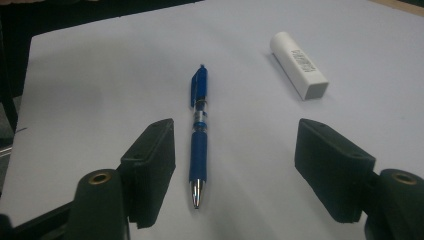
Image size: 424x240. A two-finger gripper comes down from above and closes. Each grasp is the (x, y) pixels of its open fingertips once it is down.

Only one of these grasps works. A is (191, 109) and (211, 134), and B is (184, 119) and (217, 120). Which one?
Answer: B

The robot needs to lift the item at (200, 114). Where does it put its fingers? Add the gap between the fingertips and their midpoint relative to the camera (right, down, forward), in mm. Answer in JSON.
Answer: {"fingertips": [[180, 121], [221, 120]], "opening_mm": 34, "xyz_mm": [-9, 1, 179]}

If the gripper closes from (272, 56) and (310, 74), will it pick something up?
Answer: No

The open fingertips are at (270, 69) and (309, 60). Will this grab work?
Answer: Yes

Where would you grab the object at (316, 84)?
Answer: [[257, 67], [330, 72]]

